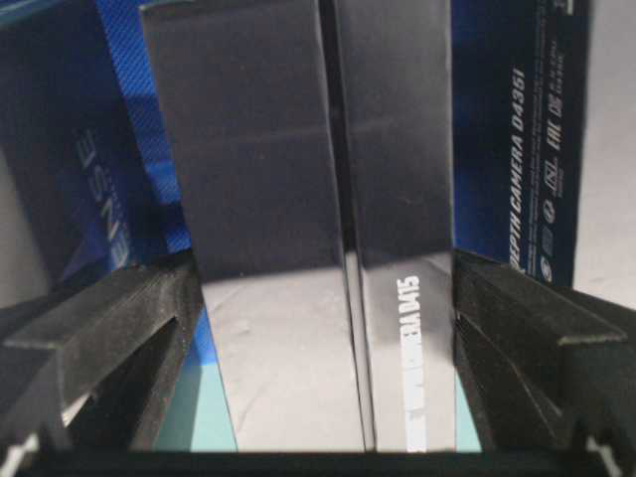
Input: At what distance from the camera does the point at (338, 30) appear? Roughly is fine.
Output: 12 centimeters.
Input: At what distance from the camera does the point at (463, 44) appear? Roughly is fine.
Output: 20 centimeters.
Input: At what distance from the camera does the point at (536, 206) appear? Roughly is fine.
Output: 17 centimeters.
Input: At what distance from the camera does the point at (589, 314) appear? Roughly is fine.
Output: 10 centimeters.
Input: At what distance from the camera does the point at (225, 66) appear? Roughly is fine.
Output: 12 centimeters.
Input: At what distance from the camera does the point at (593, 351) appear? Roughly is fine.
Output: 9 centimeters.
